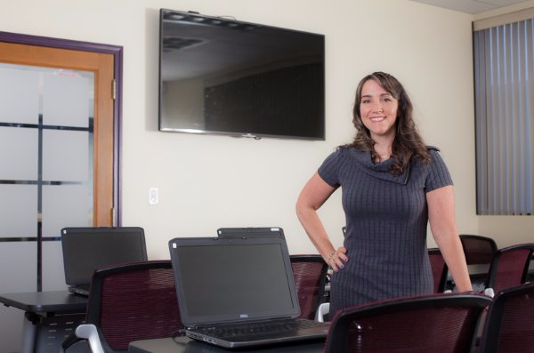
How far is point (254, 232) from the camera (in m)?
3.84
